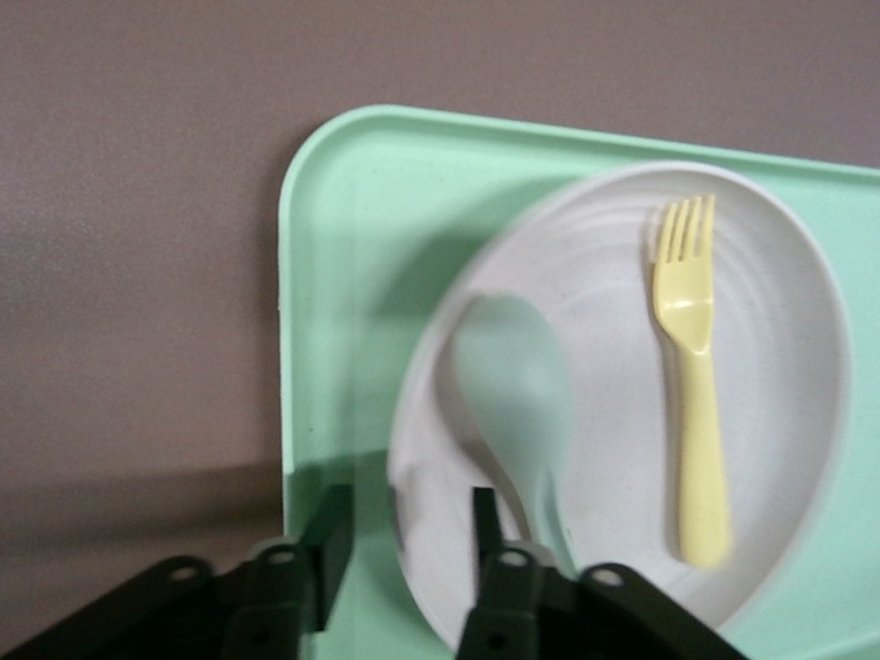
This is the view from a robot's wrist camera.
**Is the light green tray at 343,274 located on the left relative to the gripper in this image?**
yes

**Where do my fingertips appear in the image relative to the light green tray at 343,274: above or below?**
The fingertips appear below the light green tray at 343,274 in the image.

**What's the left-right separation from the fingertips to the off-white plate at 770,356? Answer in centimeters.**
15.7 centimeters right to line up with the off-white plate at 770,356.

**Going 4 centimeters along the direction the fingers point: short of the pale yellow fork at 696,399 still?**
yes

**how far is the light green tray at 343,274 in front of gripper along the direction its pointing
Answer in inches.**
0.5 inches in the pointing direction.

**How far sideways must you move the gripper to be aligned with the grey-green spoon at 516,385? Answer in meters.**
Approximately 0.033 meters right.

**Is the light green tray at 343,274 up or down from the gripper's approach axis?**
For pointing at the light green tray at 343,274, the required vertical shift in gripper coordinates is up.

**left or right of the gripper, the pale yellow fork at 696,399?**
Right, no doubt.

